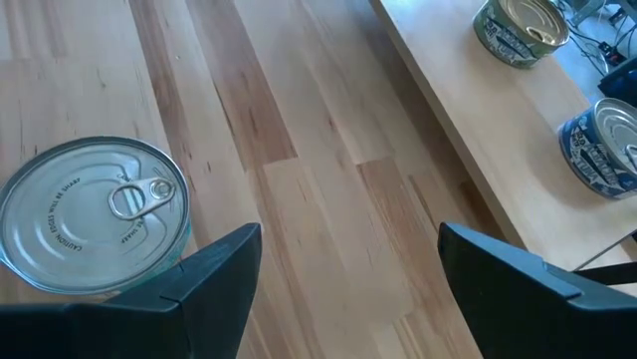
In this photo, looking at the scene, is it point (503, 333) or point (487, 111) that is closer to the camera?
point (503, 333)

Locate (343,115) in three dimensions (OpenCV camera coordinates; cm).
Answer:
(1.7, -5.7, 28.5)

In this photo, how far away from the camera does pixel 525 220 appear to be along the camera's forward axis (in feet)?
0.788

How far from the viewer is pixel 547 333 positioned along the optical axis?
0.203ft

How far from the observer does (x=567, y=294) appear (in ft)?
0.199

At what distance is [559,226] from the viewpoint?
0.248 meters

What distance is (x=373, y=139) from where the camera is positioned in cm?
28.4

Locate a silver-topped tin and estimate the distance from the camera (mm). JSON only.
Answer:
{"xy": [95, 215], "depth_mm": 165}

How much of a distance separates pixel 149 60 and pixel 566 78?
1.333ft

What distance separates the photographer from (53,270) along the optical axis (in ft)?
0.490

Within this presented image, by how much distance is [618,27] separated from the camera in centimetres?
252.0

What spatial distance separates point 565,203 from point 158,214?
0.981 feet

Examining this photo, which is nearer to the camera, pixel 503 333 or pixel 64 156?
pixel 503 333

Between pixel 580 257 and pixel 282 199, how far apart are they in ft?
0.746

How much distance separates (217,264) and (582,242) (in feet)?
0.938

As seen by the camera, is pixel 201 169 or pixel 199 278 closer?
pixel 199 278

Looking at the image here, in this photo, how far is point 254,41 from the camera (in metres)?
0.288

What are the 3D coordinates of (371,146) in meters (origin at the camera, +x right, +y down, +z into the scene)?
(0.041, -0.029, 0.280)
